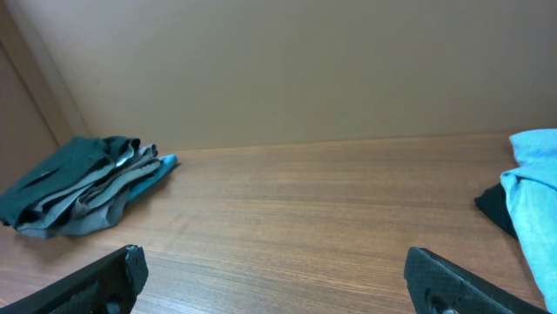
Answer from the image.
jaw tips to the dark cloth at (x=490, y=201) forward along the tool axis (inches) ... 8.6
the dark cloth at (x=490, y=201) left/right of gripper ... right
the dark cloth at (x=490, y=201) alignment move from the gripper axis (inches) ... right 10.3 / down 4.8
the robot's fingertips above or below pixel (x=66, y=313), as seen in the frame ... above
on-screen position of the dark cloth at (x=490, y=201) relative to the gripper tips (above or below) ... above
